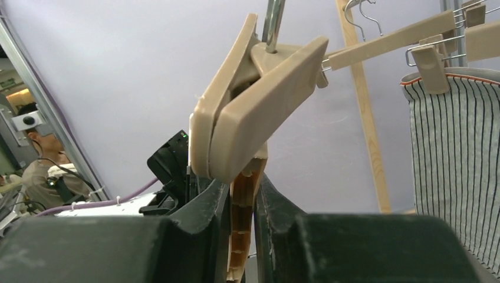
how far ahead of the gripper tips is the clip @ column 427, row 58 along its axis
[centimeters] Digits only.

13.7

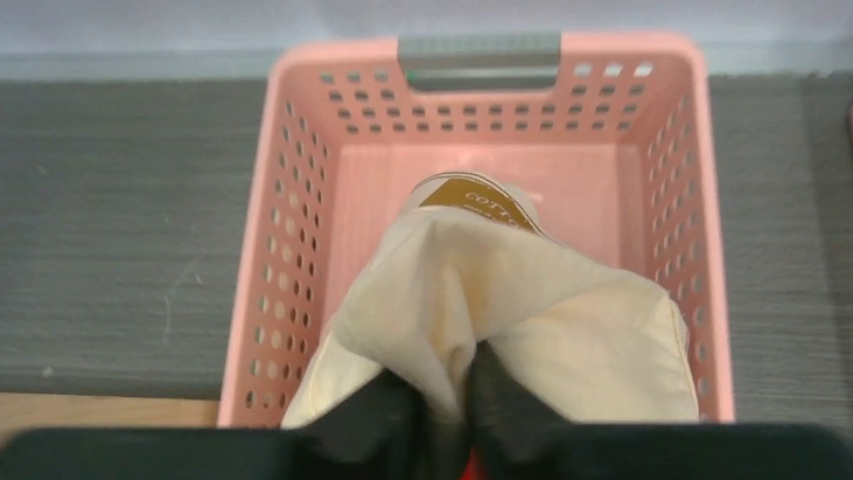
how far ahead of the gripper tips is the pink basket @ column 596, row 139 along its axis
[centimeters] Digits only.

18.1

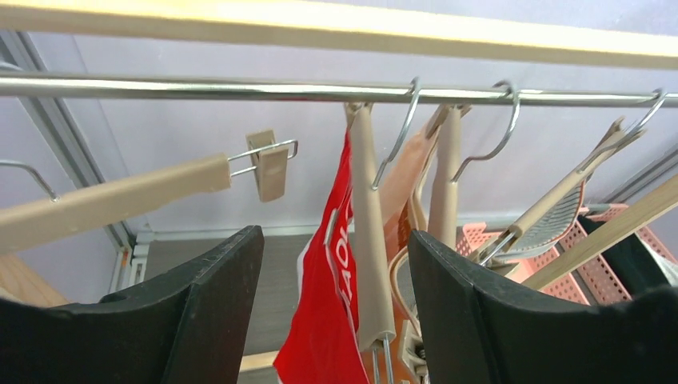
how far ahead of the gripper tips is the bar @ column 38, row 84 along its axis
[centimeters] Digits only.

4.0

